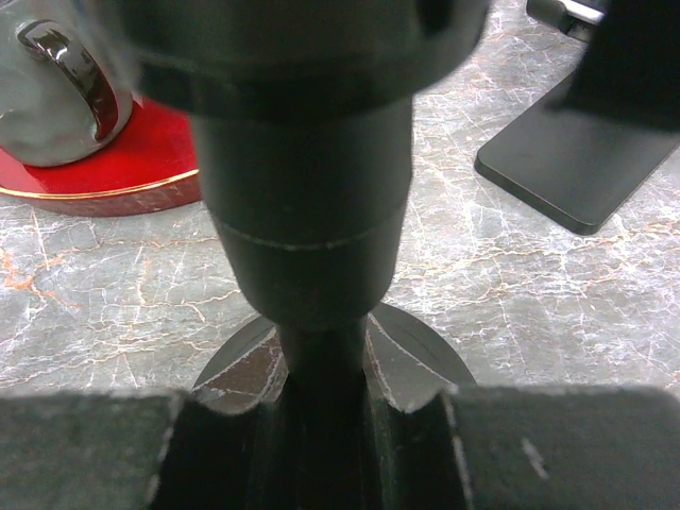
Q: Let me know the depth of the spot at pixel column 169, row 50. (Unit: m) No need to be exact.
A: Depth: 0.04 metres.
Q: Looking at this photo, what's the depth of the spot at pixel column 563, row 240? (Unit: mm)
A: It's 194 millimetres away.
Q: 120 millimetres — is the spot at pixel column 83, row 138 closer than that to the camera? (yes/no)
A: No.
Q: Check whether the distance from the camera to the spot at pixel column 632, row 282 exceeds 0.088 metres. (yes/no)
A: Yes.
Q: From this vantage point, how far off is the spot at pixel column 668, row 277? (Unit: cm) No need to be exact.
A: That's 18 centimetres.
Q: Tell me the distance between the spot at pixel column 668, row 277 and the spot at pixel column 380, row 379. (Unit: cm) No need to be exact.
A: Close to 17 centimetres.
